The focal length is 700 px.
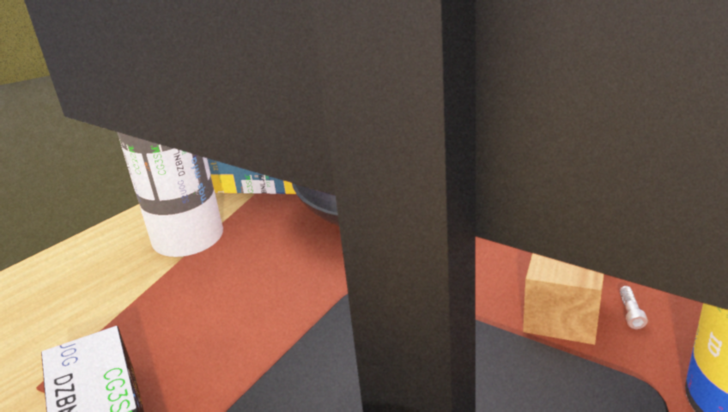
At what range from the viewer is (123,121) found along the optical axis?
16.55 inches

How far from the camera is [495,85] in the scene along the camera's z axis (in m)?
0.262

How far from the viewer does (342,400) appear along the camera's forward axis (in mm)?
409

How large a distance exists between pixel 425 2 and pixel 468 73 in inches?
1.46

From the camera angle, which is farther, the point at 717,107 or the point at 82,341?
the point at 82,341

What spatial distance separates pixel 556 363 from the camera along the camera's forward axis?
0.419 metres

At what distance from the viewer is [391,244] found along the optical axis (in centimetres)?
29.8

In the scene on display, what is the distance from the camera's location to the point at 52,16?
408 mm

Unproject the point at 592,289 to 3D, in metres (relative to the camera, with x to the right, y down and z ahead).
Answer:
(0.138, 0.051, 0.421)

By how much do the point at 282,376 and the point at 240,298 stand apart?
0.100 metres

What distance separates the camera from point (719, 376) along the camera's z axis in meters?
0.360

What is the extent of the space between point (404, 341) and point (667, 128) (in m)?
0.153

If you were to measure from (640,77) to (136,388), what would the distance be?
1.100ft

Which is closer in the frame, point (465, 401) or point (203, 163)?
point (465, 401)

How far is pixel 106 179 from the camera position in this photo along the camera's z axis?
7.021ft

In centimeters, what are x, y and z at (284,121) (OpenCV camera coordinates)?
(-3.9, -4.1, 33.8)

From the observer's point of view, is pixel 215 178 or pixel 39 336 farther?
pixel 215 178
